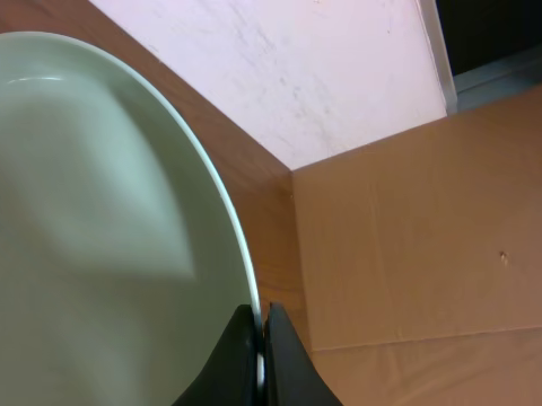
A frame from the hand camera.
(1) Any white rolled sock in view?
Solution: Nope.
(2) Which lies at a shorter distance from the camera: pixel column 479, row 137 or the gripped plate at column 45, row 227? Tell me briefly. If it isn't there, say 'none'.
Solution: Closer: the gripped plate at column 45, row 227
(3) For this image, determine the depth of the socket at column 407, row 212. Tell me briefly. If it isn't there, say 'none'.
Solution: none
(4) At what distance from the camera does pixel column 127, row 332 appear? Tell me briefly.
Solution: Close to 12.9 cm.
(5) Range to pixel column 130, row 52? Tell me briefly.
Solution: It's about 50.7 cm away.
